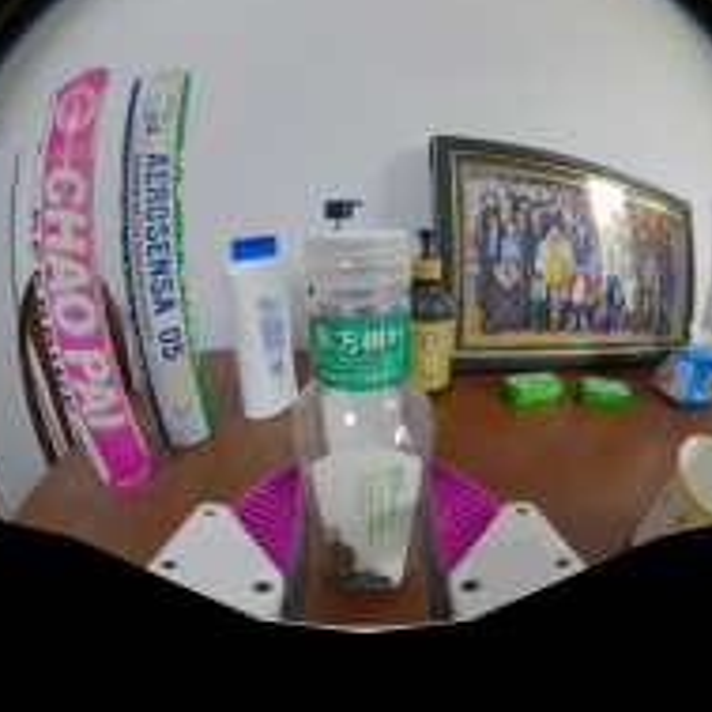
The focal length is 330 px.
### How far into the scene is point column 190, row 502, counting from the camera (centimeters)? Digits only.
23.8

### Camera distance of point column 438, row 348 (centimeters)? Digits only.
37.4

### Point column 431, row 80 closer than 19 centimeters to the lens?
no

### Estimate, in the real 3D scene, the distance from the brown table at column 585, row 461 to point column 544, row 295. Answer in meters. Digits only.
0.266

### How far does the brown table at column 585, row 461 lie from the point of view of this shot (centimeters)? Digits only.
26.0

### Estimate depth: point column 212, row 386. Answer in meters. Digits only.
0.436

